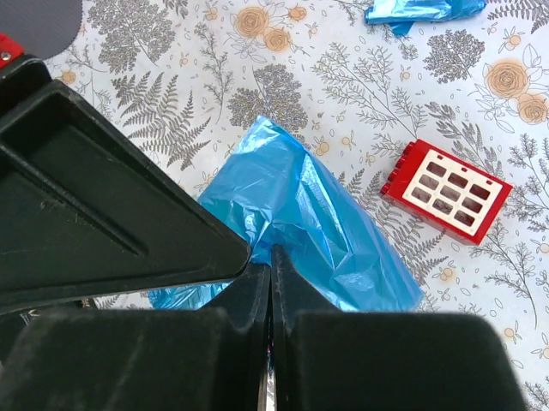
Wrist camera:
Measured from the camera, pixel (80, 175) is 10.3 centimeters away.
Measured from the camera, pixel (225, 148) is 39.0 centimeters away.
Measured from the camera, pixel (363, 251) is 16.1 centimeters away.
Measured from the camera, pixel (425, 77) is 36.2 centimeters away.
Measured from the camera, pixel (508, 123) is 34.3 centimeters away.
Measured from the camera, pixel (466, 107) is 35.2 centimeters away.
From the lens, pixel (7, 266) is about 9.2 centimeters away.
